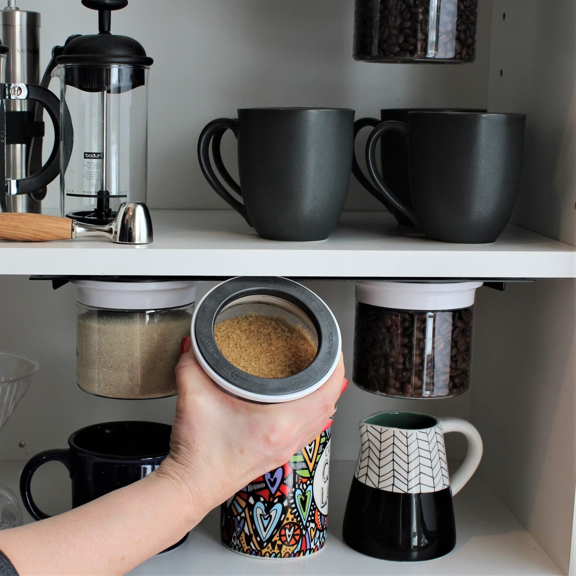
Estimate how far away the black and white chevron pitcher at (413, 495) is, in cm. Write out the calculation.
Edges: (412, 412), (412, 561)
Actual span ≈ 16.2 cm
Span in the image = 561 - 412 = 149 px
Focal length ≈ 690 px
Distance from the camera = focal length × actual span / span in the image = 690 × 16.2 / 149 = 75.0 cm
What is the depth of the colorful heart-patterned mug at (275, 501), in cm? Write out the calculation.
Edges: (321, 433), (321, 549)
Actual span ≈ 12.5 cm
Span in the image = 549 - 433 = 116 px
Distance from the camera = focal length × actual span / span in the image = 690 × 12.5 / 116 = 74.4 cm
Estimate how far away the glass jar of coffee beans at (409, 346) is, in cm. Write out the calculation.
Edges: (354, 339), (472, 339)
Actual span ≈ 12.5 cm
Span in the image = 472 - 354 = 118 px
Distance from the camera = focal length × actual span / span in the image = 690 × 12.5 / 118 = 73.1 cm
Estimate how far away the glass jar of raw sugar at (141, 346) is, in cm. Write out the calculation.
Edges: (76, 332), (190, 332)
Actual span ≈ 11.4 cm
Span in the image = 190 - 76 = 114 px
Distance from the camera = focal length × actual span / span in the image = 690 × 11.4 / 114 = 69.0 cm
